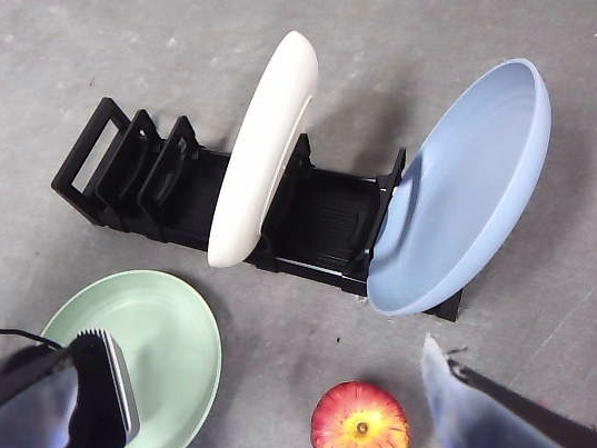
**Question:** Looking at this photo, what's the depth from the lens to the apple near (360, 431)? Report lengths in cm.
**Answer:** Approx. 34.9 centimetres.

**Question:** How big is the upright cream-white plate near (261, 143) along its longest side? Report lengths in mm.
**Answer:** Approx. 174 millimetres.

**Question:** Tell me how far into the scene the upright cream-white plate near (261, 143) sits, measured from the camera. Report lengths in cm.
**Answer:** Approx. 32.1 centimetres.

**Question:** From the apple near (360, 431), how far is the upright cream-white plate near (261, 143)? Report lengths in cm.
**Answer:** Approx. 20.7 centimetres.

